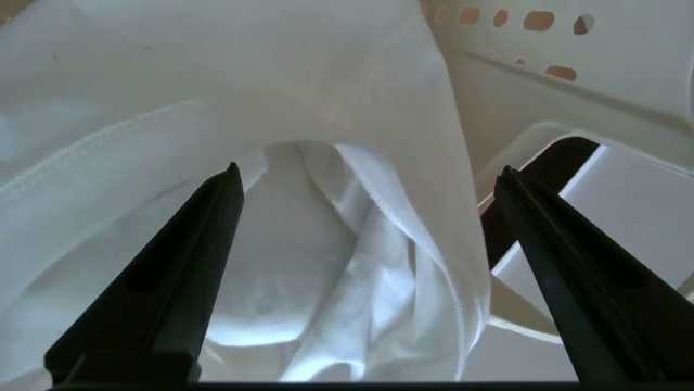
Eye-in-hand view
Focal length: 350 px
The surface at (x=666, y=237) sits 0.51 m from the camera.
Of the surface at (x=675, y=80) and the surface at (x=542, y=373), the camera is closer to the surface at (x=675, y=80).
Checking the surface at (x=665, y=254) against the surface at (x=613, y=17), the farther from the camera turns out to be the surface at (x=665, y=254).
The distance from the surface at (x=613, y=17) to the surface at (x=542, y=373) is 0.50 m.
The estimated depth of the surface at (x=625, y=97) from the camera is 0.21 m.
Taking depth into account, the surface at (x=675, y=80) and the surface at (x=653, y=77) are 0.01 m apart.
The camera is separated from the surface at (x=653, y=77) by 0.21 m.
